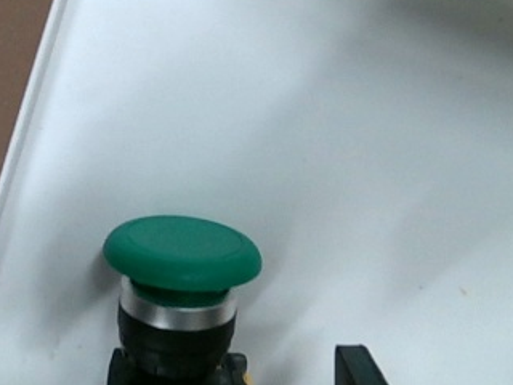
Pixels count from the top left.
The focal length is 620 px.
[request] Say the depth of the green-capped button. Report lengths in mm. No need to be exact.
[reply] Its depth is about 186 mm.
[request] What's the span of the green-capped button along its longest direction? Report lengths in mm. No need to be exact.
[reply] 48 mm end to end.
